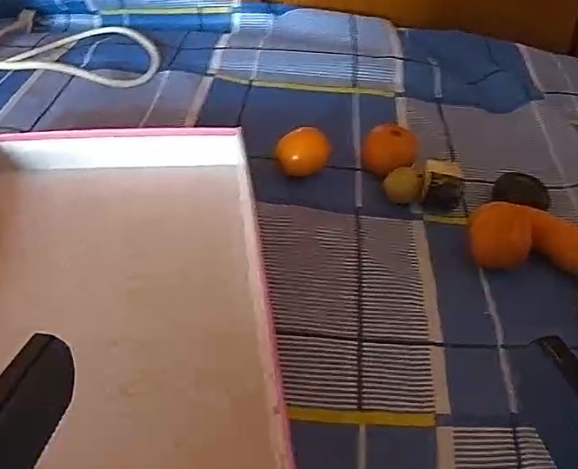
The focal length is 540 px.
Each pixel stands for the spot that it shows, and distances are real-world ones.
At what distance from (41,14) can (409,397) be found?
58.3cm

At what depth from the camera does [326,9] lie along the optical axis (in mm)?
573

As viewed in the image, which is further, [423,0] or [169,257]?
[423,0]

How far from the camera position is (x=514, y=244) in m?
0.31

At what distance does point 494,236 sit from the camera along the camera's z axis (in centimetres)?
30.9

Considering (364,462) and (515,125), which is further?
(515,125)

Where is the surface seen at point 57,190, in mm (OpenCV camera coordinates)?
(-159, -28, 343)

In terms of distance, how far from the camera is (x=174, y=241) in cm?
31.8

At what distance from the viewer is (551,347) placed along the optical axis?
0.10 metres

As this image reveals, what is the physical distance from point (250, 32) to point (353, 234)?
0.989ft

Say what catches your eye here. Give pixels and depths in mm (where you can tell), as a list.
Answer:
- white cord (73, 61)
- pink-rimmed white tray (124, 314): 276 mm

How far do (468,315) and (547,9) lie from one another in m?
0.46

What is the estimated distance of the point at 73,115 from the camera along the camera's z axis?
1.376 feet

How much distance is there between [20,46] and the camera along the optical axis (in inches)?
20.06

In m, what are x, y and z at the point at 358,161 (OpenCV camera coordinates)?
(0.053, -0.055, 0.400)

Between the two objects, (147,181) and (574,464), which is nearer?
(574,464)

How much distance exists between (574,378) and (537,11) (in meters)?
0.60

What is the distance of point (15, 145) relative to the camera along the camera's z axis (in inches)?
13.56
